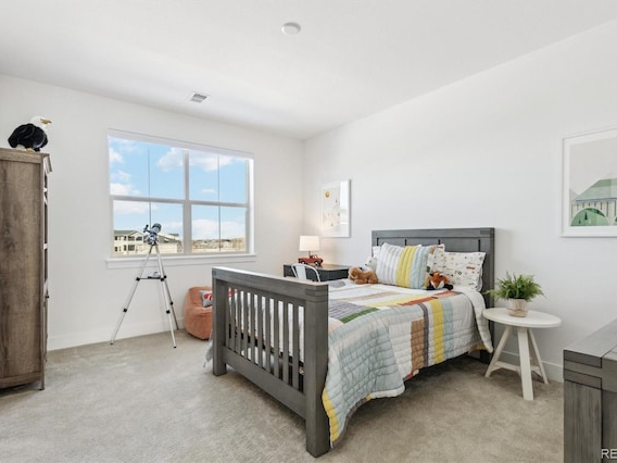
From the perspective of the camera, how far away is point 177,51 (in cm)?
277

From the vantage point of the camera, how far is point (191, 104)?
3910mm

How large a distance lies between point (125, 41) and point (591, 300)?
12.8 ft

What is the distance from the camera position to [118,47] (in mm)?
2731

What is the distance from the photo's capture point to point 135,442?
6.13 ft

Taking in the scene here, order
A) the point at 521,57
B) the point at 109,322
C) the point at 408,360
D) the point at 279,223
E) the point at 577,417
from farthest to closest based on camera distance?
the point at 279,223 → the point at 109,322 → the point at 521,57 → the point at 408,360 → the point at 577,417

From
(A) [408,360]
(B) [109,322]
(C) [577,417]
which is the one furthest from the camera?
(B) [109,322]

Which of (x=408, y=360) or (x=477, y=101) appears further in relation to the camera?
(x=477, y=101)

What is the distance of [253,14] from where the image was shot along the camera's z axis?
2.30 meters

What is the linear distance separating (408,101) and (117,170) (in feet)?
10.7

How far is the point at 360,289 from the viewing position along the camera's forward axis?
3.01 metres

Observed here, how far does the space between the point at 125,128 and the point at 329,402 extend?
11.8 feet

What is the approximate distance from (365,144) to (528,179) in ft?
6.50

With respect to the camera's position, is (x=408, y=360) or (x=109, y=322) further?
(x=109, y=322)

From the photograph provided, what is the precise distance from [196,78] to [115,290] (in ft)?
7.68

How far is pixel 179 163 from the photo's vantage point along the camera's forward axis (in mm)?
4322

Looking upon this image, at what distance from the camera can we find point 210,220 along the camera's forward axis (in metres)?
4.56

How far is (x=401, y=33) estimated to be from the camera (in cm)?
246

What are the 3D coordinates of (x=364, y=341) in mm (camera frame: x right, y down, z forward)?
(318, 623, 1944)

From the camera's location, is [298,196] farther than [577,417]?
Yes

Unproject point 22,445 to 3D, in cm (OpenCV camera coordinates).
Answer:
(-149, 111, 188)

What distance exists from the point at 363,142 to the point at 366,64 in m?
1.42

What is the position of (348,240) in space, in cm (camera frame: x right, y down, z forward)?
(52, 12, 448)
